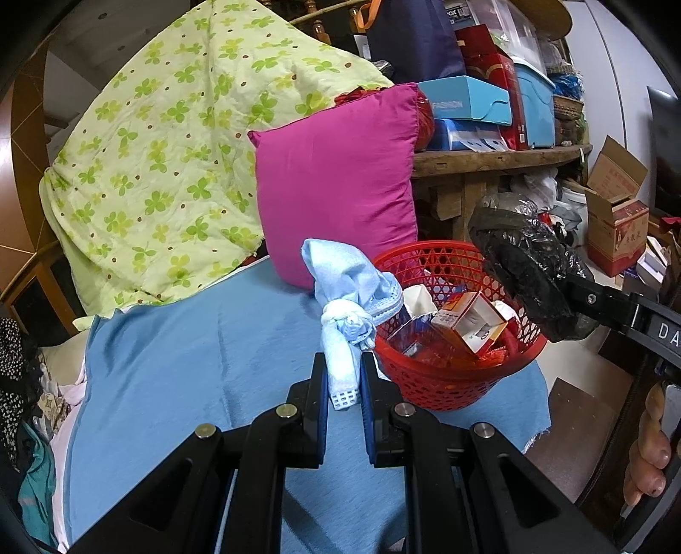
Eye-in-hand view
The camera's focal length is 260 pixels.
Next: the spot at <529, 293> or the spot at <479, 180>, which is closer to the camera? spot at <529, 293>
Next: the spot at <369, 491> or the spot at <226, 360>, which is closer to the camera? spot at <369, 491>
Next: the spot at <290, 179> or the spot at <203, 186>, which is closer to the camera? spot at <290, 179>
